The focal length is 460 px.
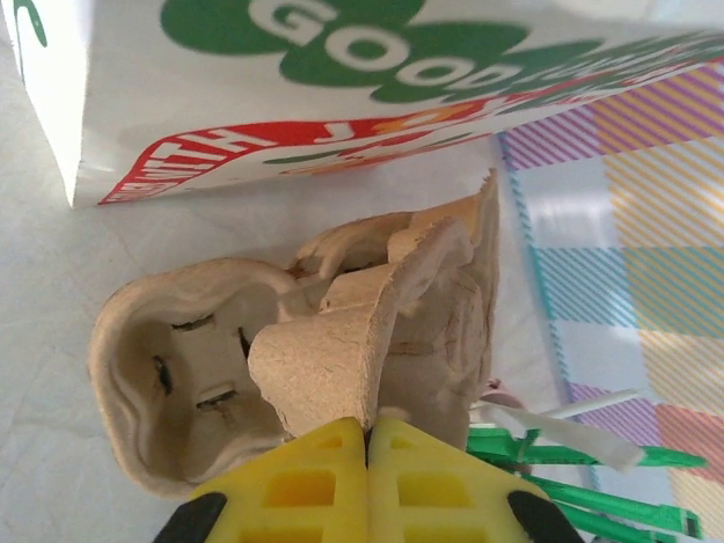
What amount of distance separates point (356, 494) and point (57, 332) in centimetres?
24.6

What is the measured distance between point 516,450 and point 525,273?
1.036ft

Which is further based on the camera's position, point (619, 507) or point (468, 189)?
point (468, 189)

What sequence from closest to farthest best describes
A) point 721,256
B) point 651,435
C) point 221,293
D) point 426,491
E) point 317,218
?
point 426,491 → point 221,293 → point 317,218 → point 721,256 → point 651,435

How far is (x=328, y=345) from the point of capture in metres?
0.11

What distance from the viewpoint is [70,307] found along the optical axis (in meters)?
0.25

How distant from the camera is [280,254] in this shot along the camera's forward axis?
316 mm

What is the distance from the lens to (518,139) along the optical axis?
0.45 m

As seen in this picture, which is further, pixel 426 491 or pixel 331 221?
pixel 331 221

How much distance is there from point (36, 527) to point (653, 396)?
0.53 m

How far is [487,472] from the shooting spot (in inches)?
2.69

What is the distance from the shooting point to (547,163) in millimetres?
437

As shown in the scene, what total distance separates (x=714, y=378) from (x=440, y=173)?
310mm

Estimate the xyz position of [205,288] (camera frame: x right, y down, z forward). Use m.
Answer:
(-0.072, 0.008, 0.210)

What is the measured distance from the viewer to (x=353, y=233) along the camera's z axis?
247mm

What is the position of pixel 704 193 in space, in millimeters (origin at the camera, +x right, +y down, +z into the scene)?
(265, -60, 350)

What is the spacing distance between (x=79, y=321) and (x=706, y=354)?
494 millimetres

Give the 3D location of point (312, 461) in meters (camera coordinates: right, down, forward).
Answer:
(-0.008, 0.030, 0.072)

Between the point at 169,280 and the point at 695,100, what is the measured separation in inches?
14.67

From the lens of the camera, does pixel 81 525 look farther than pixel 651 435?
No

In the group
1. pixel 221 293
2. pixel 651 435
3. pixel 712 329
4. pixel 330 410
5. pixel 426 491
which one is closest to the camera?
pixel 426 491

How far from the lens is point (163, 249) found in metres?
0.27

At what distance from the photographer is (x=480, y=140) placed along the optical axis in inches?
16.66
